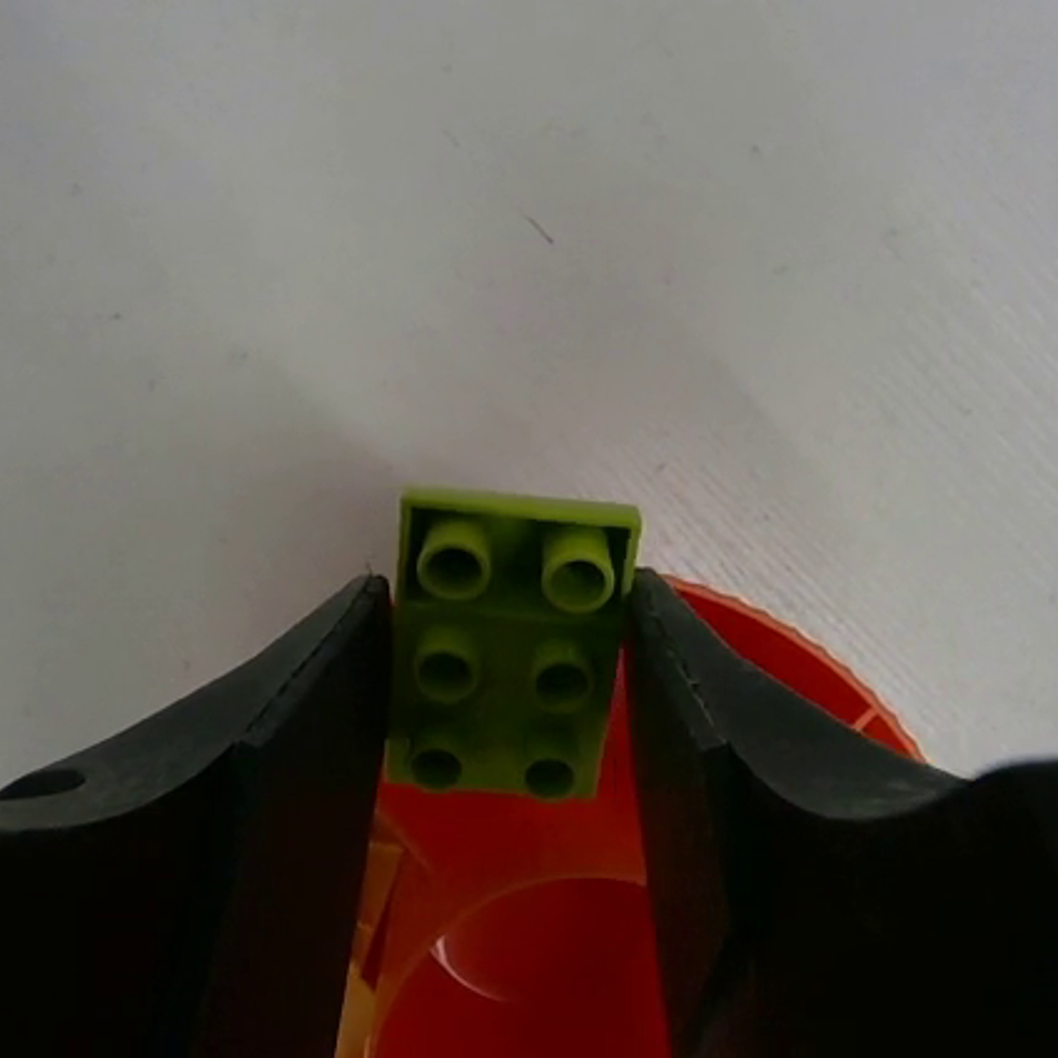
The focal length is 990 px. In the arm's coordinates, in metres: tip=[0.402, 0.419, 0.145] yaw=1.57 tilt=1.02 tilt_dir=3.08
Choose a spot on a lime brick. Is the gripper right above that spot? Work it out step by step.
Lime brick: at (512, 610)
Going straight down, the gripper lands at: (507, 593)
Error right in the picture ≈ 0.000 m
Error up in the picture ≈ -0.002 m
Picture right, in the arm's axes = (cos(yaw), sin(yaw)) = (cos(1.57), sin(1.57)) = (0.001, 1.000)
Picture up, in the arm's axes = (-sin(yaw), cos(yaw)) = (-1.000, 0.001)
Move = error right × picture right + error up × picture up = 0.000 × (0.001, 1.000) + (-0.002) × (-1.000, 0.001) = (0.002, 0.000) m
Goal = tip + move = (0.402, 0.419) + (0.002, 0.000) = (0.404, 0.419) m
Length of the move = √(0.002² + 0.000²) = 0.002 m
Lined up (within 0.02 m)? 0.002 < 0.02, so yes
